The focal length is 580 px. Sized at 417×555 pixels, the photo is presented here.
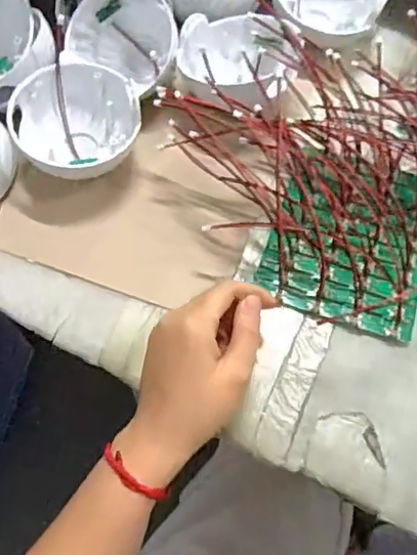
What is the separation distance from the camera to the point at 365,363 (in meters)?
0.451

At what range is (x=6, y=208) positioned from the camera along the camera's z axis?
1.672ft

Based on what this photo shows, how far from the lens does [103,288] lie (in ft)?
1.574

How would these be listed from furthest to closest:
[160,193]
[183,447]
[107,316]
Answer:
[160,193] → [107,316] → [183,447]

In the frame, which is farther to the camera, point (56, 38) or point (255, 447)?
point (56, 38)

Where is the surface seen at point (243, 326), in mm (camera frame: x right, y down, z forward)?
(24, 34, 412)

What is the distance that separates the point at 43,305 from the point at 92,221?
9.0 centimetres

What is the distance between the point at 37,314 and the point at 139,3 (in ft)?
1.036

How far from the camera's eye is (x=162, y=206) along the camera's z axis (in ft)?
1.680

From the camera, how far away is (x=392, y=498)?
0.415 m

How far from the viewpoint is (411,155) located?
48.0cm

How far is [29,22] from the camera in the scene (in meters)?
0.507

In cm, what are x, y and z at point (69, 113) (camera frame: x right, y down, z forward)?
(-13.5, -15.9, 54.4)

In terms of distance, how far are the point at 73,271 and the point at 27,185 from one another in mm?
104

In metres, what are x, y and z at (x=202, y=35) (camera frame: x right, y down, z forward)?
(-0.006, -0.241, 0.561)

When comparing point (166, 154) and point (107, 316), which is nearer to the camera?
point (107, 316)

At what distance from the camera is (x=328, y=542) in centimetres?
62.4

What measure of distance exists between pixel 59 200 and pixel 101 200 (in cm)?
3.9

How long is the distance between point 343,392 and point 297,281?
0.093 metres

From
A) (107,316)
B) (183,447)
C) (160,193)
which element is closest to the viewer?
(183,447)

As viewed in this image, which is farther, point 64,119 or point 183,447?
point 64,119

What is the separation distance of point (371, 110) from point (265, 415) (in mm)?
261

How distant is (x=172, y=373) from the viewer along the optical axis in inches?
15.28
